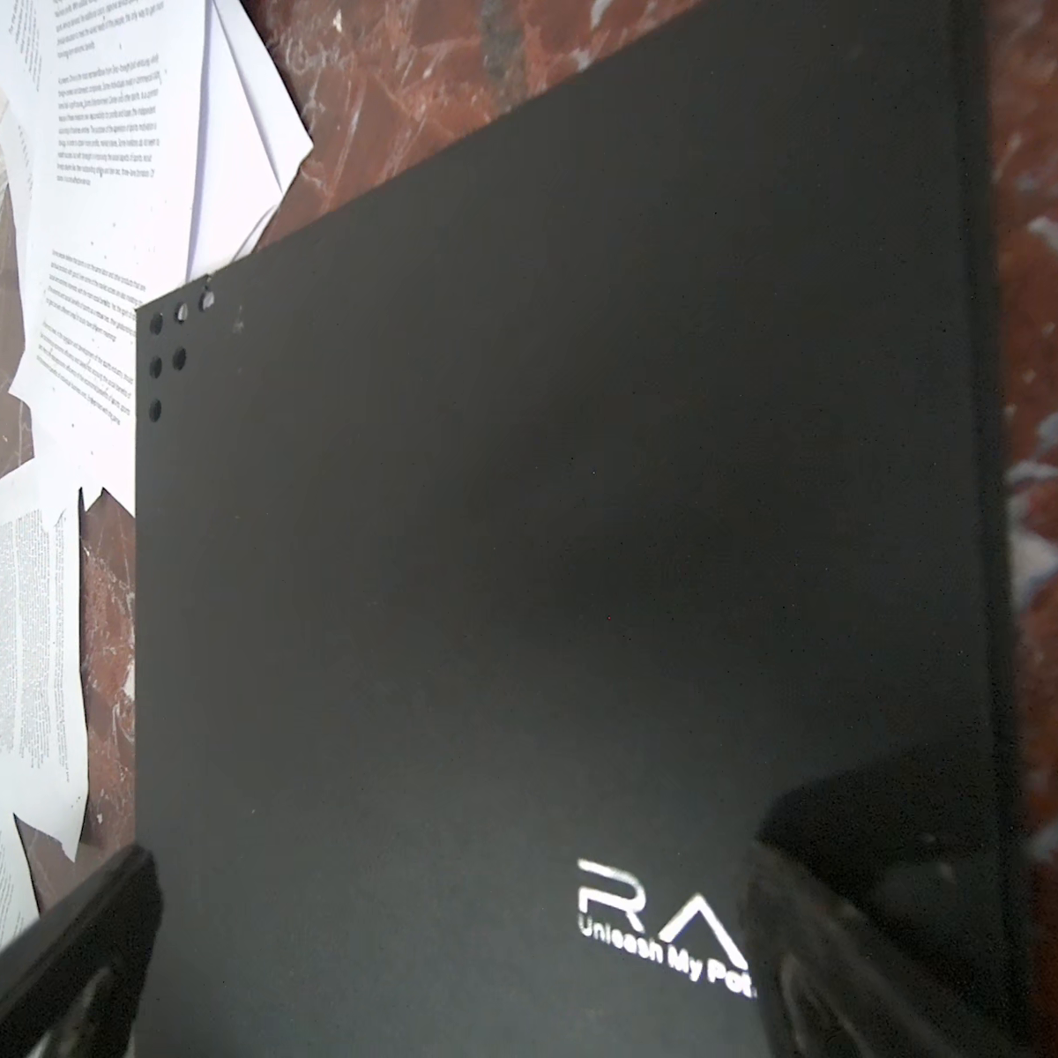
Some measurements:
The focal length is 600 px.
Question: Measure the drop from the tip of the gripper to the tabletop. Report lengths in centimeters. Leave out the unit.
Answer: 4.1

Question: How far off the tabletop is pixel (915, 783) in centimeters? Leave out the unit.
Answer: 0.0

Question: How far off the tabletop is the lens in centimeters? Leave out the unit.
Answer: 11.2

